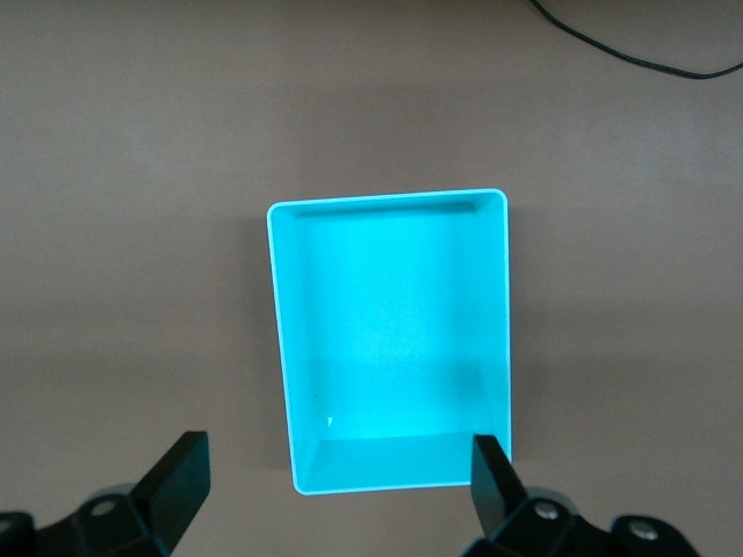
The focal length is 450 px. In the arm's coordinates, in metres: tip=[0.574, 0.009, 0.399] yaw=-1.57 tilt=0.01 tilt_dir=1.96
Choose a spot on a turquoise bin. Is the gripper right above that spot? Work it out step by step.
Turquoise bin: at (390, 283)
Where the gripper would land: (366, 289)
Offset right in the image ~ 0.030 m
Offset up in the image ~ 0.007 m
Image right, in the arm's axes = (cos(yaw), sin(yaw)) = (cos(-1.57), sin(-1.57)) = (0.001, -1.000)
Image up, in the arm's axes = (-sin(yaw), cos(yaw)) = (1.000, 0.001)
Move = offset right * image right + offset up * image up = 0.030 * (0.001, -1.000) + 0.007 * (1.000, 0.001) = (0.007, -0.030) m
New position = tip + move = (0.574, 0.009) + (0.007, -0.030) = (0.581, -0.021) m
Distance to move = sqrt(0.007**2 + (-0.030)**2) = 0.031 m
Lined up (within 0.02 m)? 0.031 >= 0.02, so no
